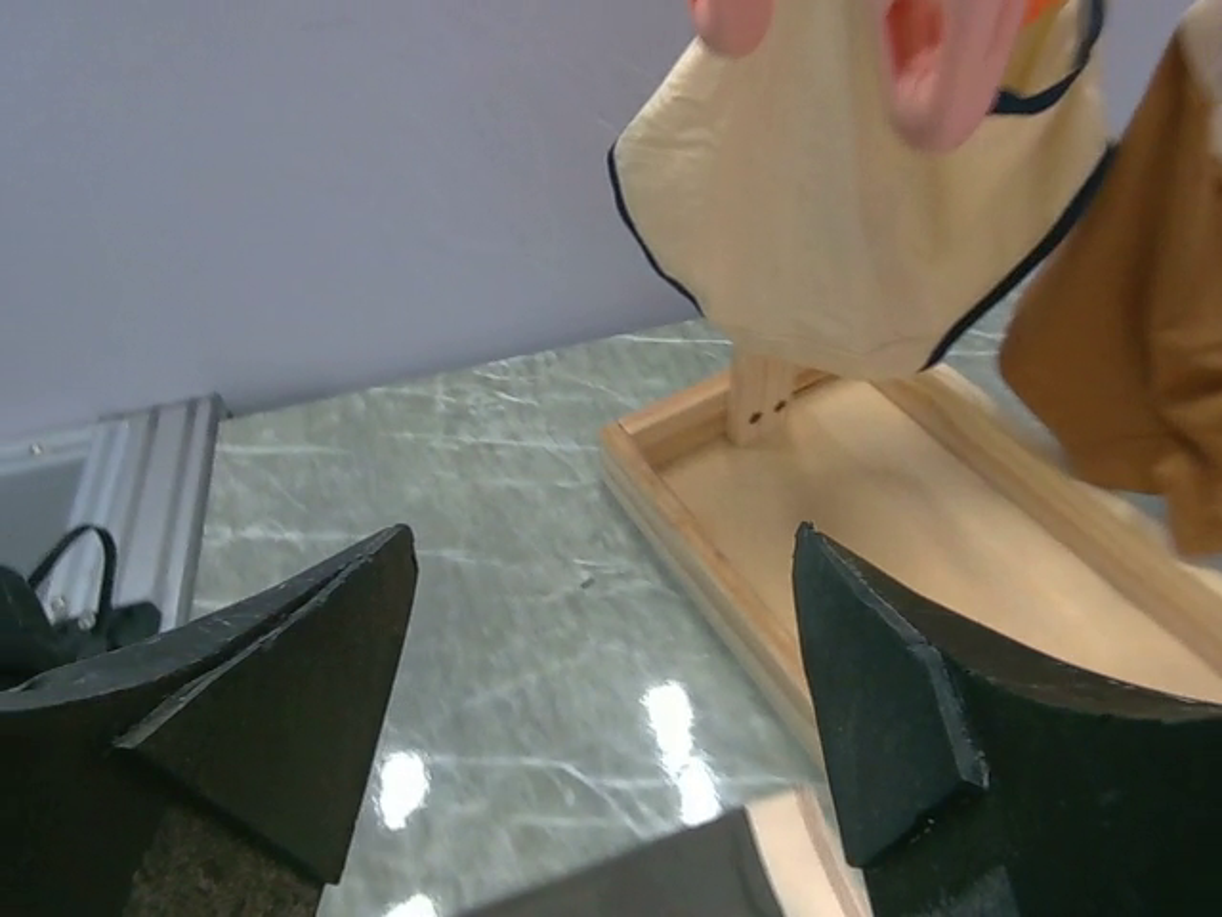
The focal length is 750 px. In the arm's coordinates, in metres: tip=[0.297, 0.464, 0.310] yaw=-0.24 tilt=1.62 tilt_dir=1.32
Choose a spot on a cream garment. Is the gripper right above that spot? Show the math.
Cream garment: pixel (842, 249)
Going straight down, the gripper lands at: (647, 900)
Error right in the picture ≈ 0.109 m
Error up in the picture ≈ 0.245 m
Picture right, in the arm's axes = (cos(yaw), sin(yaw)) = (cos(-0.24), sin(-0.24)) = (0.971, -0.238)
Picture up, in the arm's axes = (-sin(yaw), cos(yaw)) = (0.238, 0.971)
Move = error right · picture right + error up · picture up = 0.109 · (0.971, -0.238) + 0.245 · (0.238, 0.971) = (0.164, 0.212) m
Goal = tip + move = (0.297, 0.464) + (0.164, 0.212) = (0.461, 0.676) m
Distance to move = √(0.164² + 0.212²) = 0.268 m
Lined up (within 0.02 m)? 0.268 ≥ 0.02, so no
